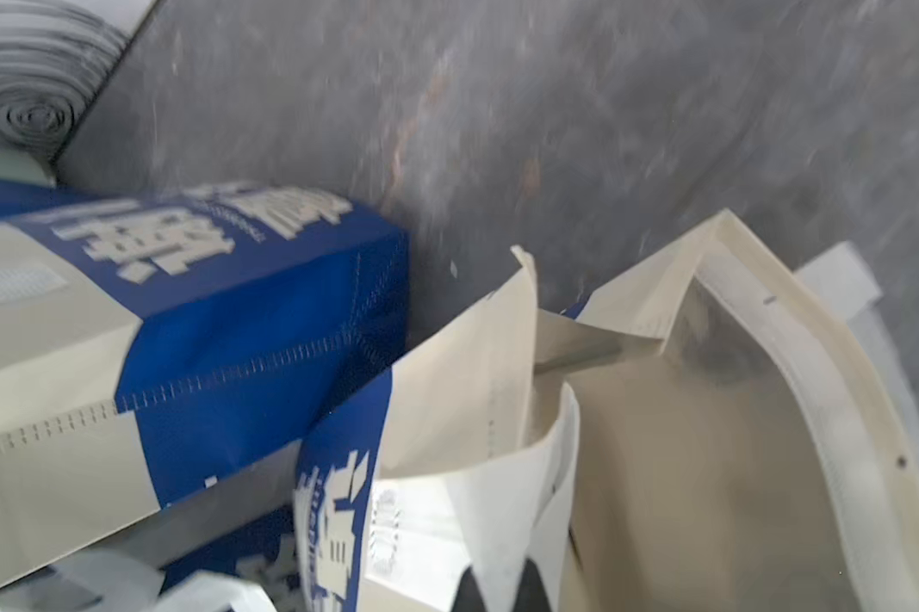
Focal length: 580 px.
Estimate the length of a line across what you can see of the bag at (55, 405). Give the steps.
Physical size ~ 15.4 cm
Edges: (28, 216), (77, 548)
Size in pixels = sqrt((77 - 28)**2 + (548 - 216)**2) = 336 px
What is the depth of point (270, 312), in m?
0.322
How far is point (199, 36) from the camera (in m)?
0.541
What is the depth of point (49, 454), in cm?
24.6
